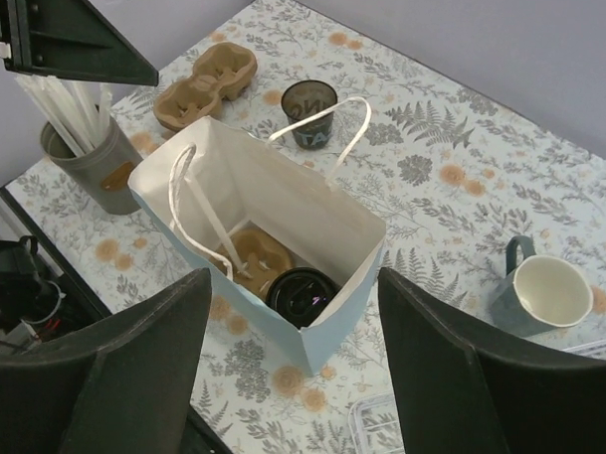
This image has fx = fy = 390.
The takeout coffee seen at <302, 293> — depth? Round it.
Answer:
approx. 45 cm
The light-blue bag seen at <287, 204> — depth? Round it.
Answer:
approx. 44 cm
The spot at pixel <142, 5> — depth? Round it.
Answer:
approx. 74 cm
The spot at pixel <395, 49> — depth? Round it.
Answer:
approx. 79 cm
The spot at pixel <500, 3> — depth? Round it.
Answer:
approx. 60 cm
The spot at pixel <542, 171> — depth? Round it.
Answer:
approx. 63 cm
